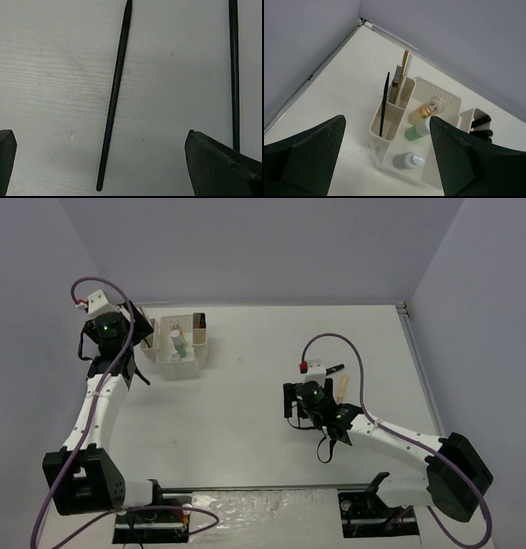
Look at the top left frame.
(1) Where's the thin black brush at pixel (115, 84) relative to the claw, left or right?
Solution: right
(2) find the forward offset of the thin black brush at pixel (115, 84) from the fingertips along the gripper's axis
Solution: 7.8cm
